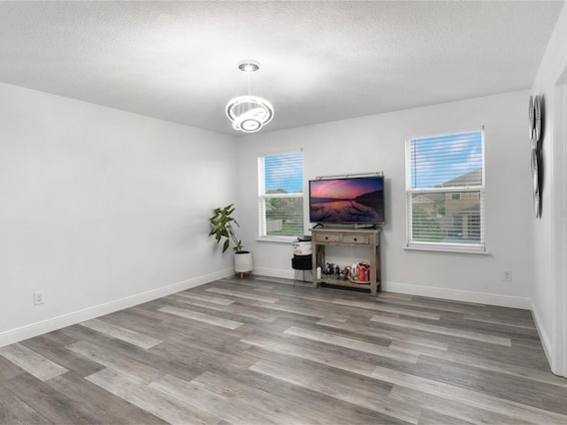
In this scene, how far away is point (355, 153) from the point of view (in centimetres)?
500

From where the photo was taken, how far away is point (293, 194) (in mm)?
5672

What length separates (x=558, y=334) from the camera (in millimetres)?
2487

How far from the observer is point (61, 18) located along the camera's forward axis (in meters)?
2.16

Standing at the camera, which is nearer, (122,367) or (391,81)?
(122,367)

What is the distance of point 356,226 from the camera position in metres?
4.93

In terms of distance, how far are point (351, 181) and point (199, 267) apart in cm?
269

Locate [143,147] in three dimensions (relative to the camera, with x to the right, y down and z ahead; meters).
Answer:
(-1.87, -0.87, 4.54)

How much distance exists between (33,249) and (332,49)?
135 inches

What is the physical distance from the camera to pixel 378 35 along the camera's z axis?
2511mm

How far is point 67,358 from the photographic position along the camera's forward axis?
2.89 metres

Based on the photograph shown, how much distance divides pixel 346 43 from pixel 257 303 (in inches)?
123

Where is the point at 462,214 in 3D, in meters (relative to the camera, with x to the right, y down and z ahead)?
(2.25, 0.03, 4.35)

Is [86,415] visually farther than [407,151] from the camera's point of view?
No

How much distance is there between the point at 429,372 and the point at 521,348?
989mm

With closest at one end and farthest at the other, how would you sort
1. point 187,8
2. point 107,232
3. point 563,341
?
point 187,8, point 563,341, point 107,232

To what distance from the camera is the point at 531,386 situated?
2.36 m

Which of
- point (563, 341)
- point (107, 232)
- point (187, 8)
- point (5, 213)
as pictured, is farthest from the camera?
point (107, 232)

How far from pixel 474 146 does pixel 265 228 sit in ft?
11.1

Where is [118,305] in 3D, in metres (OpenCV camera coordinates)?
(-2.04, 1.15, 4.19)

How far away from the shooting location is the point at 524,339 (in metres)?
3.11

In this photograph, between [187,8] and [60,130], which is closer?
[187,8]

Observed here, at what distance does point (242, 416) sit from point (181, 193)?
141 inches
